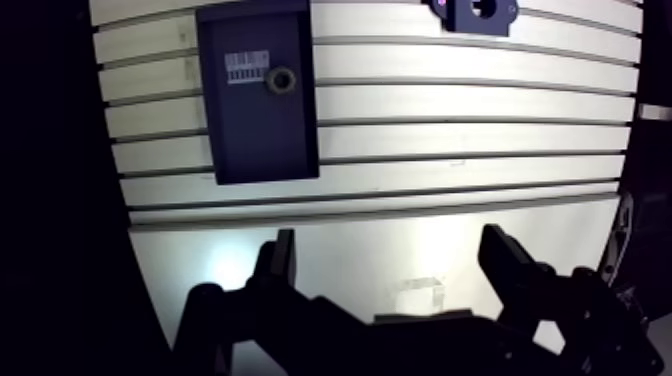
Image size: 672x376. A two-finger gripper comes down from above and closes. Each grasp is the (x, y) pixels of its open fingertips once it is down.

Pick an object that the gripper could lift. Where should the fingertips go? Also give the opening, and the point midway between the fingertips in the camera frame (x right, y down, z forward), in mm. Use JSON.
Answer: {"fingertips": [[278, 58], [284, 100]], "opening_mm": 50, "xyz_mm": [-46, -129, 425]}

